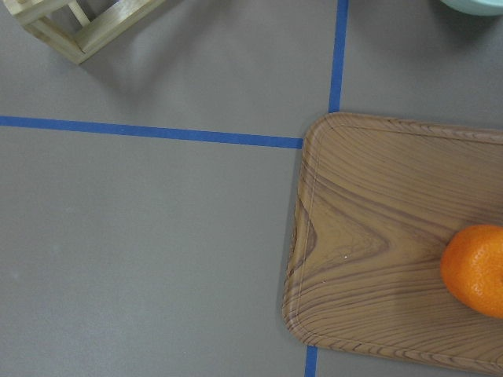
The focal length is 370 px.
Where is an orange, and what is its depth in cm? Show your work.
Pixel: (472, 258)
Edges: (471, 226), (471, 307)
Size in pixels = 307 - 226 = 81 px
Actual size ~ 6.4 cm
Distance = focal length * actual size / size in pixels = 370 * 6.4 / 81 = 29.2 cm
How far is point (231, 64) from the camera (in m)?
0.353
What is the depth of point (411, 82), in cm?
33.7
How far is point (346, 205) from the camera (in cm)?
33.2
